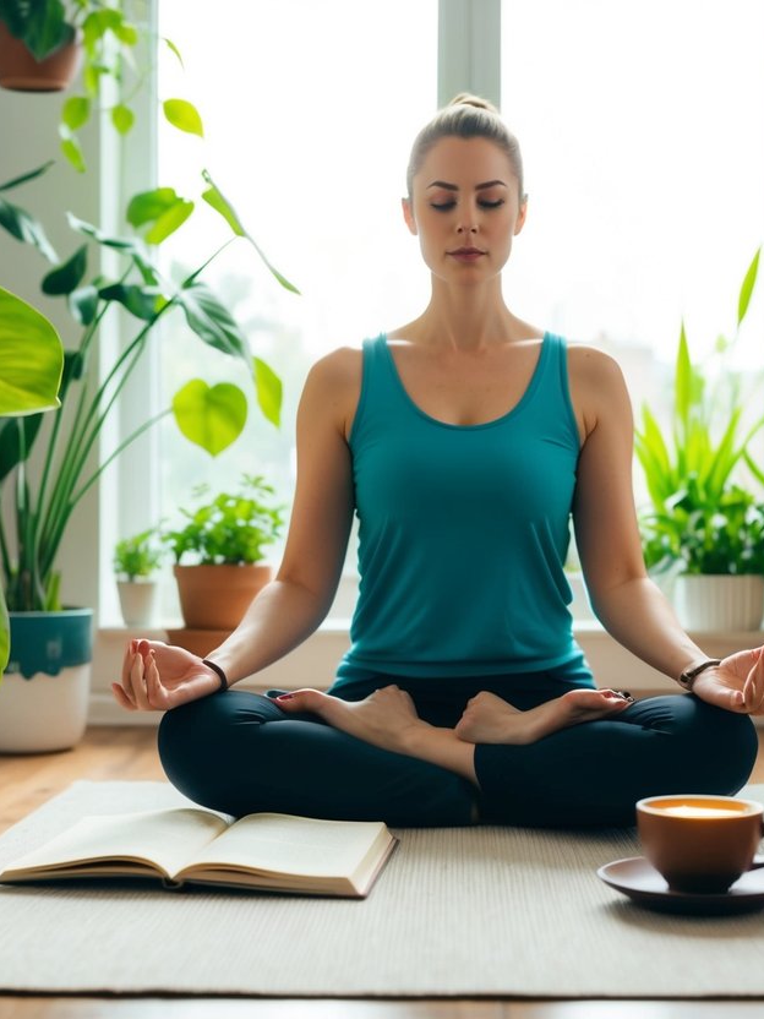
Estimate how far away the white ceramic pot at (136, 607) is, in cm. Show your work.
Endpoints: (136, 579), (136, 630)
True span ≈ 12.1 cm
Apparent span = 630 - 579 = 51 px
Focal length ≈ 1390 px
Depth = focal length · true span / apparent span = 1390 · 12.1 / 51 = 329.8 cm
